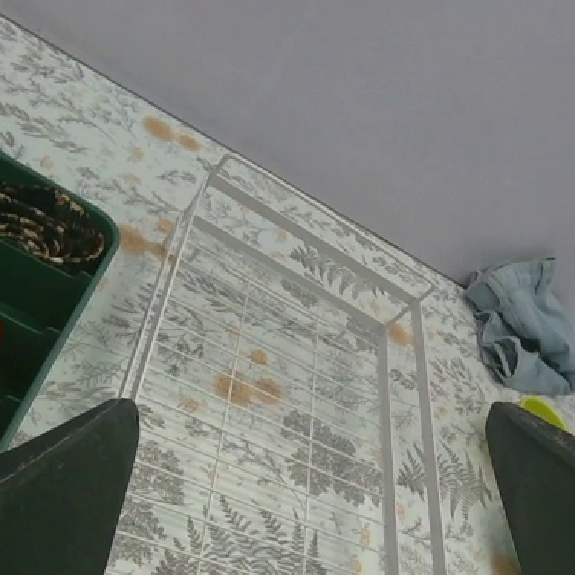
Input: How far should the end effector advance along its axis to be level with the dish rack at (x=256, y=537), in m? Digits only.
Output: 0.112
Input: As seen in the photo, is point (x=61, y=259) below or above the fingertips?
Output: above
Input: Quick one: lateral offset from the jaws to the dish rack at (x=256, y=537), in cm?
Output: left by 5.0
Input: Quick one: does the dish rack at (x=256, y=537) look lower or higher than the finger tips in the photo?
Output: lower
